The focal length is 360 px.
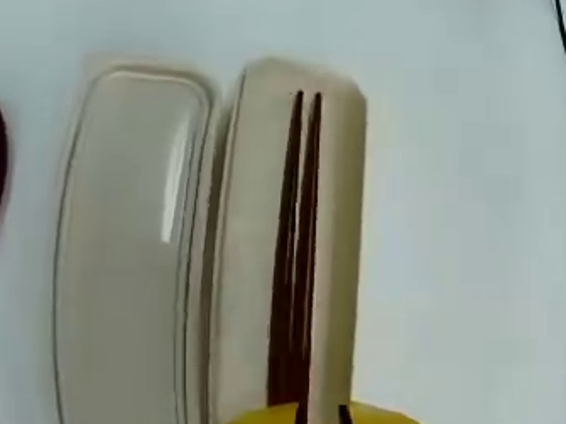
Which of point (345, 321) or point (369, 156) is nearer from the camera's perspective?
point (345, 321)

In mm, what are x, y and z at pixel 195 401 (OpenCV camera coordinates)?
(-35, 71, 119)

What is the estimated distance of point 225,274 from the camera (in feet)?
0.41

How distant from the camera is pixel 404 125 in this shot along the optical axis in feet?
0.58

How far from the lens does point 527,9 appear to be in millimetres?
276

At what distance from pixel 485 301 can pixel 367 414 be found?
132 millimetres

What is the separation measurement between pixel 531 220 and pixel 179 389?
24.1cm

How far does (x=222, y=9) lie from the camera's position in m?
0.15

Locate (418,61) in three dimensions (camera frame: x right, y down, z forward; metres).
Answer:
(0.078, -0.091, 0.189)

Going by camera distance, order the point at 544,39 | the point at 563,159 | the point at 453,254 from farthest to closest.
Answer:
the point at 544,39, the point at 563,159, the point at 453,254

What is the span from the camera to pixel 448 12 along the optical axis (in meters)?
0.21

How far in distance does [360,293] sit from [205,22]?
0.469 ft

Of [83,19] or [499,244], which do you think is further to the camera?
[499,244]

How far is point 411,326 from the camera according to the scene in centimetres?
16.0

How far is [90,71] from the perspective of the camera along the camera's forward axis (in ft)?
0.41

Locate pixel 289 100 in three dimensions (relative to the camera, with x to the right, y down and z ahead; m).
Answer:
(0.002, -0.047, 0.145)

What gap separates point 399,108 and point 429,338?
0.12m

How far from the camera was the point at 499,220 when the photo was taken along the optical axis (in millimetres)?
194

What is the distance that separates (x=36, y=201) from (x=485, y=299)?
0.756 feet

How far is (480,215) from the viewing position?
189 millimetres

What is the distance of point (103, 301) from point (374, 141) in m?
0.14

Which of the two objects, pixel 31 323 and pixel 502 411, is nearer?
pixel 31 323

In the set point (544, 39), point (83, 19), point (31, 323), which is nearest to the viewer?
point (31, 323)
